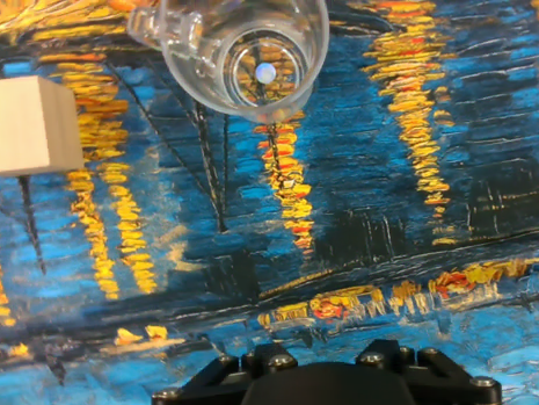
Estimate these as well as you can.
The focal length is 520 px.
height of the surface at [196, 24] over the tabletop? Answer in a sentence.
Its height is 0.085 m.
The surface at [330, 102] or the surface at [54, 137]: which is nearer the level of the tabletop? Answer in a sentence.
It's the surface at [330, 102].
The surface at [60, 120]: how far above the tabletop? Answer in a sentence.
It's 0.030 m up.
